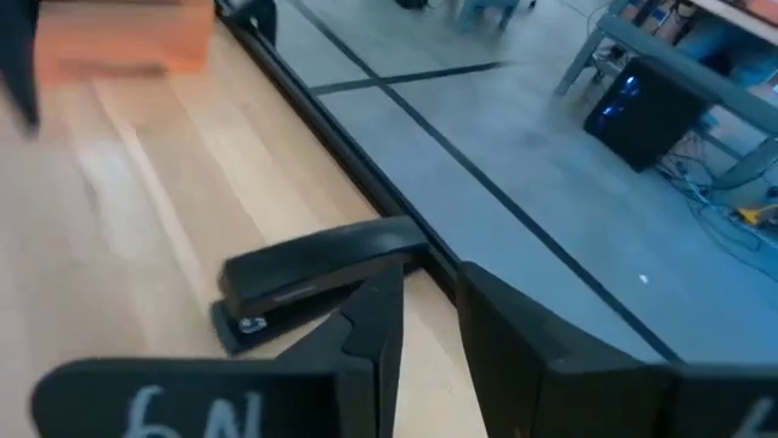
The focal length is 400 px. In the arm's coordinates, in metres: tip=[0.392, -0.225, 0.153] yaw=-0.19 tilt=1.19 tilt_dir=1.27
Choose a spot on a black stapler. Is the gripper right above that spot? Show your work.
Black stapler: at (285, 281)
Spot straight below the gripper: below the picture
Error right in the picture ≈ -0.042 m
Error up in the picture ≈ 0.068 m
Picture right, in the arm's axes = (cos(yaw), sin(yaw)) = (cos(-0.19), sin(-0.19)) = (0.982, -0.189)
Picture up, in the arm's axes = (-sin(yaw), cos(yaw)) = (0.189, 0.982)
Move = error right * picture right + error up * picture up = -0.042 * (0.982, -0.189) + 0.068 * (0.189, 0.982) = (-0.028, 0.075) m
Goal = tip + move = (0.392, -0.225) + (-0.028, 0.075) = (0.364, -0.150) m
Distance to move = sqrt((-0.028)^2 + 0.075^2) = 0.080 m
Lined up (within 0.02 m)? 0.080 >= 0.02, so no
